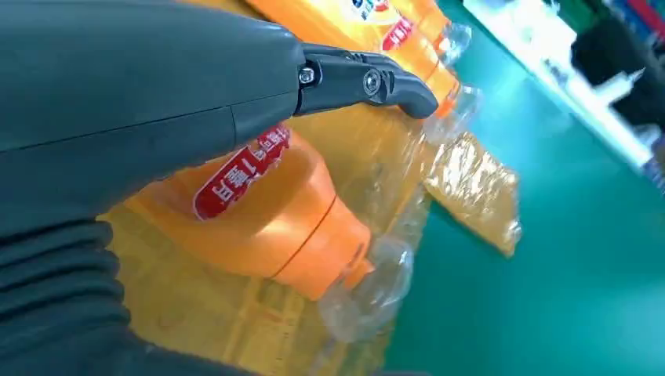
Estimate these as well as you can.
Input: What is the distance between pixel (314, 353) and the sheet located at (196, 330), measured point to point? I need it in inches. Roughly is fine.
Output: Looks like 3 inches.
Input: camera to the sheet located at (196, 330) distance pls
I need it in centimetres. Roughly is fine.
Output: Maybe 17 centimetres.
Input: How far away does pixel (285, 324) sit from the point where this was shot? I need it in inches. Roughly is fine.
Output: Looks like 8 inches.
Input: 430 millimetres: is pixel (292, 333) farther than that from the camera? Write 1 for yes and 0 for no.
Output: 0
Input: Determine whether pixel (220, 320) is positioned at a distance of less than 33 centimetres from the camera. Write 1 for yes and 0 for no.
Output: 1
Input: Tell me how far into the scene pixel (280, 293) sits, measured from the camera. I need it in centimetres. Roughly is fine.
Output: 20 centimetres.
